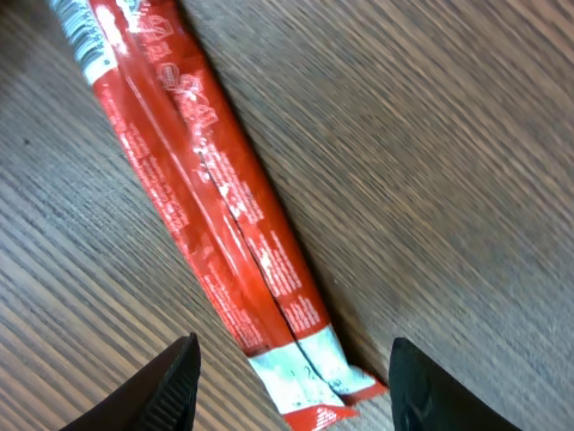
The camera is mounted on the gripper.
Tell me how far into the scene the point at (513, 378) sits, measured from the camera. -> 104 millimeters
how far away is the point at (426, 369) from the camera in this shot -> 74 millimeters
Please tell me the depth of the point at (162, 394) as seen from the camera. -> 71 millimeters
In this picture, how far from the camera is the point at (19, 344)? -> 142 millimeters
